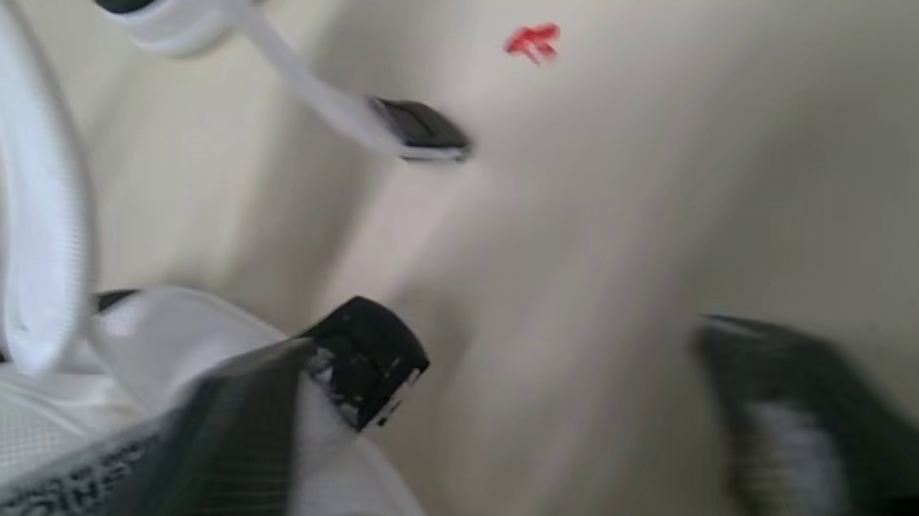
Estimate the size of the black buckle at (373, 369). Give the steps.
Actual size ≈ 2.0 cm
Opposite edges: (331, 312), (399, 404)
Size in pixels = sqrt((399 - 331)^2 + (404 - 312)^2) = 114 px
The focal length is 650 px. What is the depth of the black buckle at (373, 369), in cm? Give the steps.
Depth = focal length * actual size / size in pixels = 650 * 2.0 / 114 = 11.4 cm
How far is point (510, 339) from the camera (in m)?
0.12
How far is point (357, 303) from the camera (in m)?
0.12
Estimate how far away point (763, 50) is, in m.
0.11
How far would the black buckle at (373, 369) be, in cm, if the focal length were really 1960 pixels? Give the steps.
Depth = focal length * actual size / size in pixels = 1960 * 2.0 / 114 = 34.4 cm
